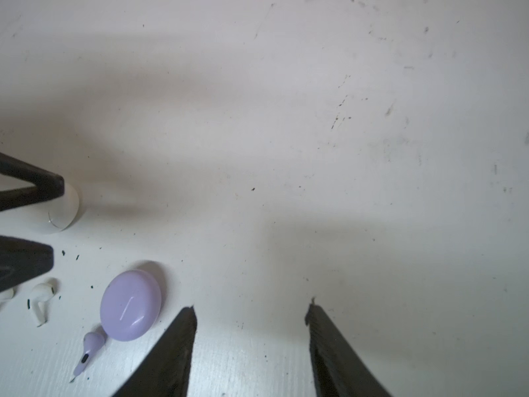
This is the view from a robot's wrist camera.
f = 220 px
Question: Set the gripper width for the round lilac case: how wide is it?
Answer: Roughly 1.9 inches

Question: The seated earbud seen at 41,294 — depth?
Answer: Roughly 7.6 inches

